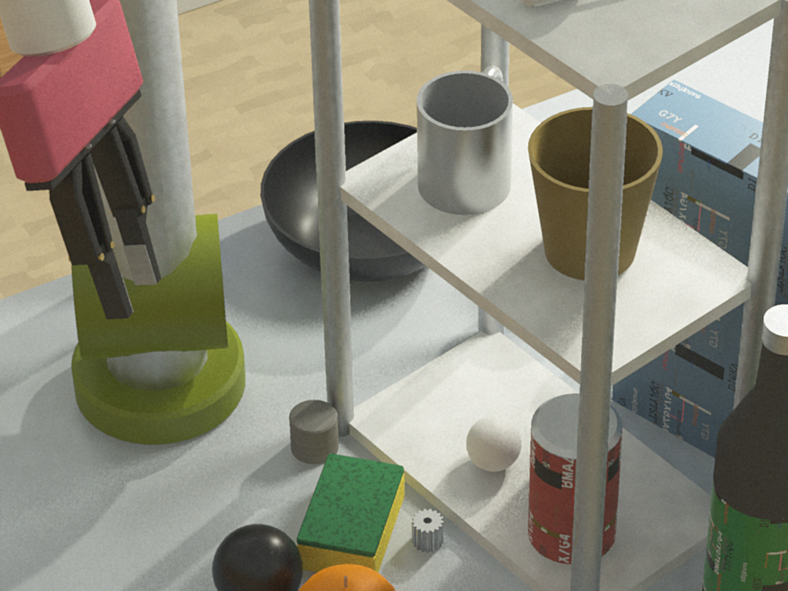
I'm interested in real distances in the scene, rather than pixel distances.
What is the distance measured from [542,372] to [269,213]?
26.7 cm

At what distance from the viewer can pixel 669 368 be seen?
2011 millimetres

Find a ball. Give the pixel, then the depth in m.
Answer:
(493, 443), 1.981 m

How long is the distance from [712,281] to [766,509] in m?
0.16

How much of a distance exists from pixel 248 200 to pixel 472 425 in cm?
153.8

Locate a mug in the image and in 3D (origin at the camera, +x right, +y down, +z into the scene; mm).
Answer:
(465, 141), at (50, -107, 1816)

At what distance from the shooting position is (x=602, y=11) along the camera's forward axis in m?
1.63

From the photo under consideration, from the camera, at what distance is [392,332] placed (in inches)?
84.44

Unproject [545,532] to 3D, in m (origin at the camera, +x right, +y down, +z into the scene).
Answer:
(0.111, 0.174, 1.920)

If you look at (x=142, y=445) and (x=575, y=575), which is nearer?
(x=575, y=575)

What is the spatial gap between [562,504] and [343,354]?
0.726 feet

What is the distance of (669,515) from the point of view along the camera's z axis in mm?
1974

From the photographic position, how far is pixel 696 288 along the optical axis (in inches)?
70.91

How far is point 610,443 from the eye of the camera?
1863 millimetres

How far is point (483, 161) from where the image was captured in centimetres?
183.2

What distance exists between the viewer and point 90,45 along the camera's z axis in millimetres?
1578

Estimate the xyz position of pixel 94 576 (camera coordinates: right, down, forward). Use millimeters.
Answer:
(-224, 211, 1954)

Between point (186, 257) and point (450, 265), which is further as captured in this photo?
point (186, 257)

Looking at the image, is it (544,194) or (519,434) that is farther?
(519,434)
